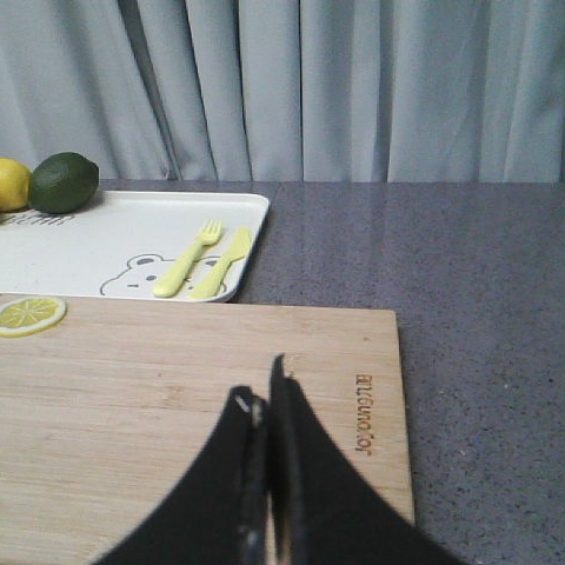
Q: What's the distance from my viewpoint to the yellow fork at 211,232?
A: approx. 0.615 metres
